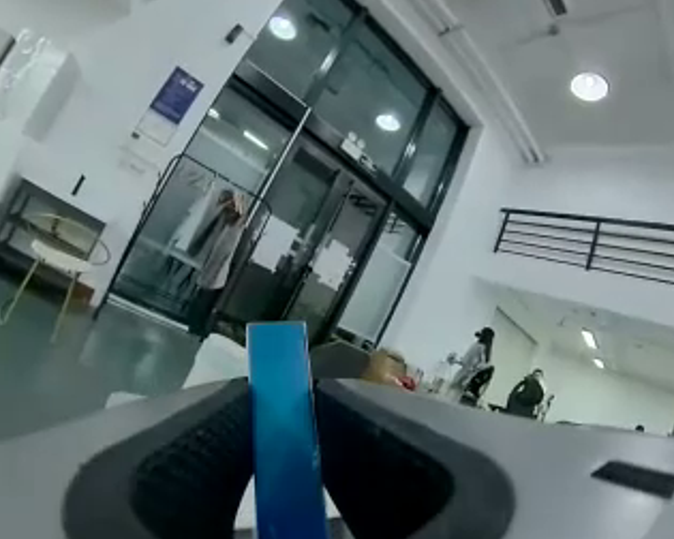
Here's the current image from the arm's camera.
Which one is less deep in the scene, point (212,270) or point (422,345)? Answer in JSON.
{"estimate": "point (212,270)"}

distance camera point (343,78)
Measure in meters. Answer in JSON.
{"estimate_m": 3.47}

Taking 8.3 metres as the threshold, is point (339,219) beyond it from the camera? Answer in JSON.
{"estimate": false}

If I'm looking through this camera, how far away is point (405,244) in meters? Answer in JSON.
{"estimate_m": 4.57}

At what distance from the camera does point (461,16) appear in meters? Answer in JSON.
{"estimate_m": 3.68}

